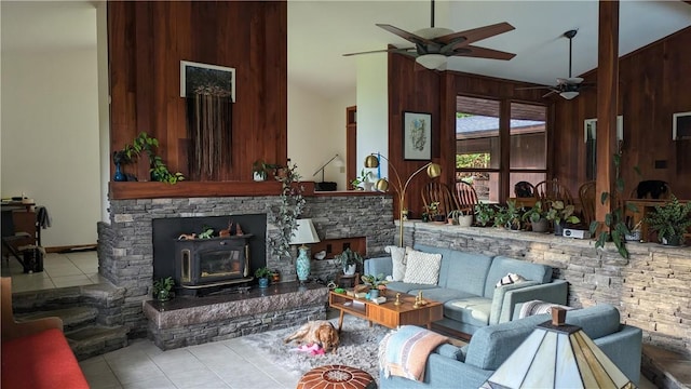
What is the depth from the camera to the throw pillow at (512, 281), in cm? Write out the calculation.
Edges: (495, 285), (526, 280)
Physical size across the line of sight ≈ 30.5 cm
Size in pixels = sqrt((526 - 495)^2 + (285 - 280)^2) = 31 px
Focal length ≈ 490 px
Depth = focal length * physical size / size in pixels = 490 * 30.5 / 31 = 482.1 cm
